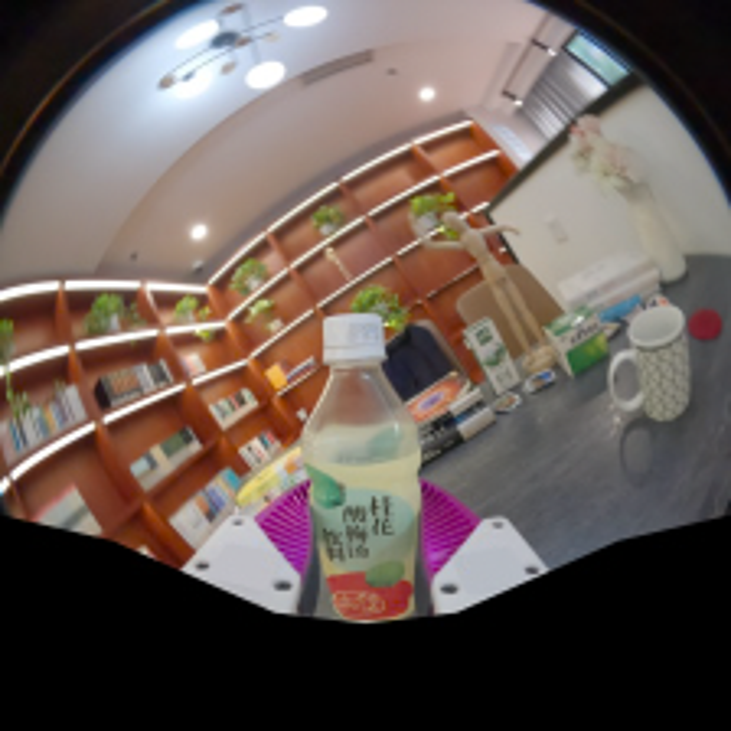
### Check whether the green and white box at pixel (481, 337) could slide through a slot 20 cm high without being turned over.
yes

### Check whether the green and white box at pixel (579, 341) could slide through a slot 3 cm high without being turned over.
no

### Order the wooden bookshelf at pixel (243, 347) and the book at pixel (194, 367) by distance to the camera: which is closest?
book

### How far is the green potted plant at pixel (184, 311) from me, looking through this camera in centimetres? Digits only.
202.9

